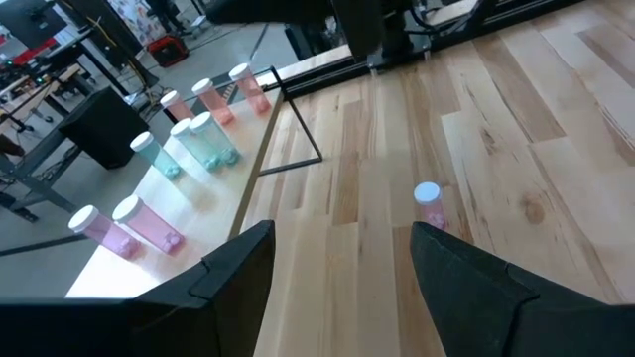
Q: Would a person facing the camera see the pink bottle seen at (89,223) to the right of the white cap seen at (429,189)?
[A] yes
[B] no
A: A
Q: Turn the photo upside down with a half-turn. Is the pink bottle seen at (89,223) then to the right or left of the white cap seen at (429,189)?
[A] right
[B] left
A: A
